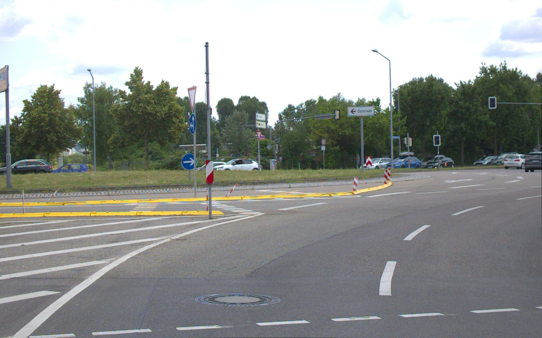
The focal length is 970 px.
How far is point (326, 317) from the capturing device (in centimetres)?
875

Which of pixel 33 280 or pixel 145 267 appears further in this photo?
pixel 145 267

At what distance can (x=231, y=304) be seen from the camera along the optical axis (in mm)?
9442

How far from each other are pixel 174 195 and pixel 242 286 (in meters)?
18.3

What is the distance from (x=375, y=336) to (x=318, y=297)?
6.56 ft

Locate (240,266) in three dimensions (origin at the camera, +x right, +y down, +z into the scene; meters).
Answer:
(-0.38, 1.31, 12.65)

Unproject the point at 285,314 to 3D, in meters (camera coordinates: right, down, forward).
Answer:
(0.15, 1.37, 8.92)

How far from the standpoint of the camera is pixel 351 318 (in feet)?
28.9

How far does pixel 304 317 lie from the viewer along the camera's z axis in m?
8.82

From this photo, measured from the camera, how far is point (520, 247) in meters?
15.1

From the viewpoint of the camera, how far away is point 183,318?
8.64 meters

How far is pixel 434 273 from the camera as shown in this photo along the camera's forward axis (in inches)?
471

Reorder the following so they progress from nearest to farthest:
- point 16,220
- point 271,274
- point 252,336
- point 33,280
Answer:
point 252,336 → point 33,280 → point 271,274 → point 16,220

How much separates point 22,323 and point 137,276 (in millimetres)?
3131

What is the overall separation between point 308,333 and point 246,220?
12.0 metres

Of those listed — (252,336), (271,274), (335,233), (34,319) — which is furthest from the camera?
(335,233)

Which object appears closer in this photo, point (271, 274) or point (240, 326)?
point (240, 326)

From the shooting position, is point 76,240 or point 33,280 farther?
point 76,240

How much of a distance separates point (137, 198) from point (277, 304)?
18731 mm

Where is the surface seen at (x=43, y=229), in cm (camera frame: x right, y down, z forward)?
(-416, 117, 1782)

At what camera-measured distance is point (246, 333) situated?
8007 mm

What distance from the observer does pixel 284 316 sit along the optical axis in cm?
887

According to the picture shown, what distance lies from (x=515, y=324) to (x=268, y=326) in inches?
85.9
